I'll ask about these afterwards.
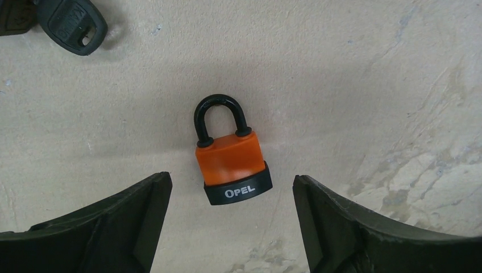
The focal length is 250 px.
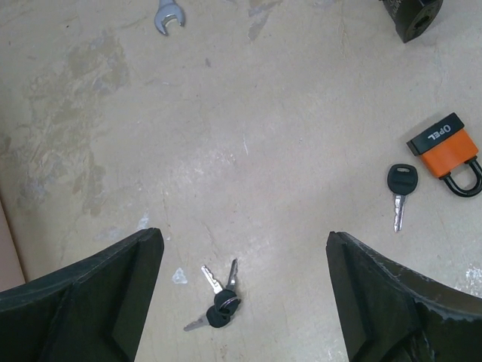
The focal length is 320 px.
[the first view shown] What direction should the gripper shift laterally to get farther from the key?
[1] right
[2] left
1
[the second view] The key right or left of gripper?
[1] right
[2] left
1
